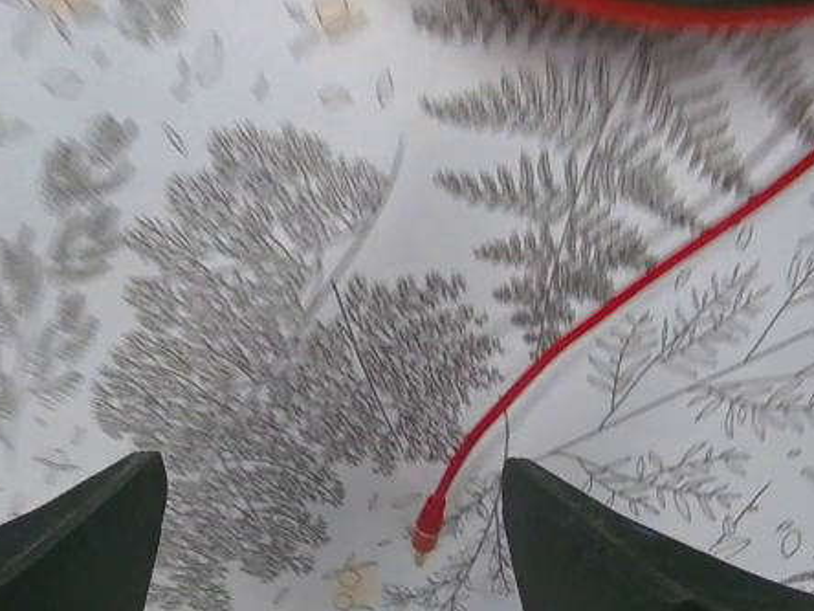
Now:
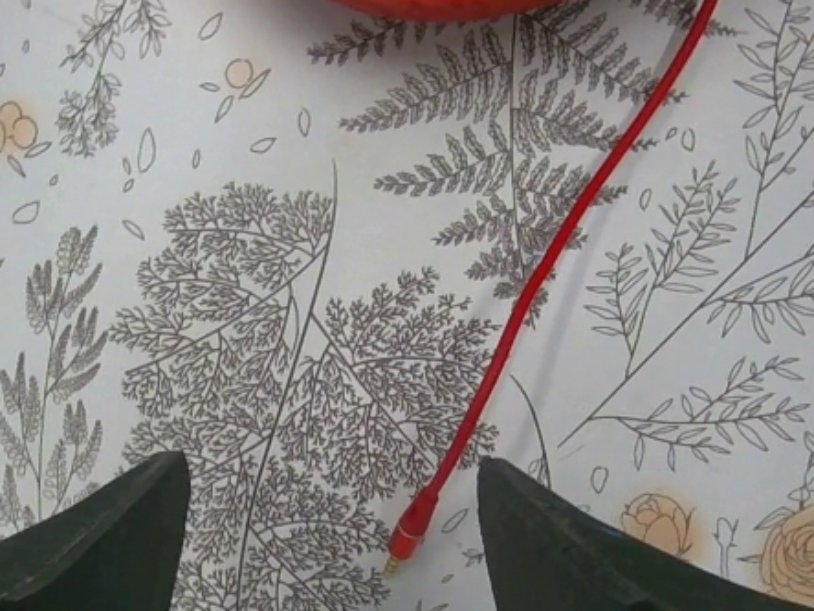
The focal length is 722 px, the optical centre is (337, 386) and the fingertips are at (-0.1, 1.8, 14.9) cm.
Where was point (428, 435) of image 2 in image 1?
[407, 423]
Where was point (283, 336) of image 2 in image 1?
[299, 295]
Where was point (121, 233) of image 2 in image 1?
[161, 139]
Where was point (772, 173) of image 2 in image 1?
[803, 293]
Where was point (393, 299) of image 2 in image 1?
[415, 294]
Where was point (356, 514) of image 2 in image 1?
[320, 470]
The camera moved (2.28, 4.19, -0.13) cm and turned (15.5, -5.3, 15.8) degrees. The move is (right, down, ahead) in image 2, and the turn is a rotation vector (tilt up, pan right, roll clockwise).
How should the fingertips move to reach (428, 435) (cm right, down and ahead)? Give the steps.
In image 1: (407, 423)
Lens distortion: small
Without the rotation = (407, 423) rotated by (-15.5, 5.3, -15.8) degrees = (516, 594)
Shift in y = 594 − 435 = 159 px
Pixels from centre = 594 − 386 = 208 px
Depth = (focal length × move down − pixels from centre × move ahead) ÷ shift = (722 × 4.19 − 208 × (-0.13)) ÷ 159 = (3025.18 − (-27.04)) ÷ 159 = 3052.22 ÷ 159 = 19.2 cm
Right of the camera = (x − centre x) × depth ÷ focal length = (428 − 337) × 19.2 ÷ 722 = 2.4 cm
Down from the camera = (y − centre y) × depth ÷ focal length = (435 − 386) × 19.2 ÷ 722 = 1.3 cm
Offset = (right, down, depth) − fingertips = (2.4, 1.3, 19.2) − (-0.1, 1.8, 14.9) = (2.5, -0.5, 4.3) cm
Is that point where the fingertips would close? no
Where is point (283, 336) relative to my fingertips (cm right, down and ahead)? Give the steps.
In image 1: (299, 295)
Lens distortion: small
Without the rotation = (299, 295) rotated by (-15.5, 5.3, -15.8) degrees = (369, 494)
Shift in y = 494 − 336 = 158 px
Pixels from centre = 494 − 386 = 108 px
Depth = (focal length × move down − pixels from centre × move ahead) ÷ shift = (722 × 4.19 − 108 × (-0.13)) ÷ 158 = (3025.18 − (-14.04)) ÷ 158 = 3039.22 ÷ 158 = 19.2 cm
Right of the camera = (x − centre x) × depth ÷ focal length = (283 − 337) × 19.2 ÷ 722 = -1.4 cm
Down from the camera = (y − centre y) × depth ÷ focal length = (336 − 386) × 19.2 ÷ 722 = -1.3 cm
Offset = (right, down, depth) − fingertips = (-1.4, -1.3, 19.2) − (-0.1, 1.8, 14.9) = (-1.3, -3.1, 4.3) cm
Is that point where the fingertips would close? no
